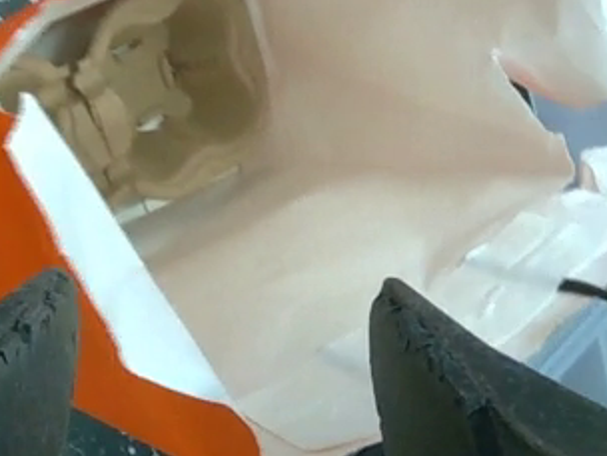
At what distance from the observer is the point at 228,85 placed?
17.41 inches

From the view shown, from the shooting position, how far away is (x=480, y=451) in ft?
0.280

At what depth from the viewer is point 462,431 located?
3.60 inches

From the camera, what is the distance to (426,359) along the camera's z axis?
4.23 inches

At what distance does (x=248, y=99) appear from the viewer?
1.456 feet

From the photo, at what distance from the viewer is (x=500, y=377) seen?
0.099 metres

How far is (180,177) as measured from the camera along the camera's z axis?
436 millimetres

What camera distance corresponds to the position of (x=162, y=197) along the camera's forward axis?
43.5cm
